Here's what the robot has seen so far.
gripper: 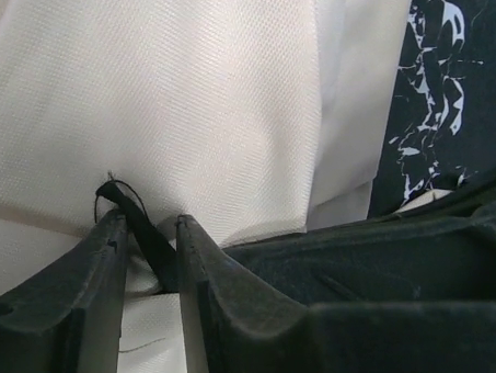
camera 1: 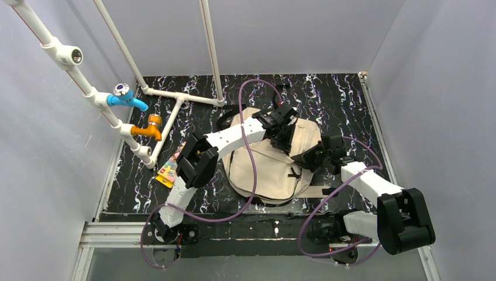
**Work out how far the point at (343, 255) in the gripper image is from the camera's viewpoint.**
Looks like 15.6 centimeters.

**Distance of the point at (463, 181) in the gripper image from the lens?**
31.9 centimeters, roughly.

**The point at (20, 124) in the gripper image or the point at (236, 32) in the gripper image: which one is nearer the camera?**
The point at (20, 124) in the gripper image, by the look of it.

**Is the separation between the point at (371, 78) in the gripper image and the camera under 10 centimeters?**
nope

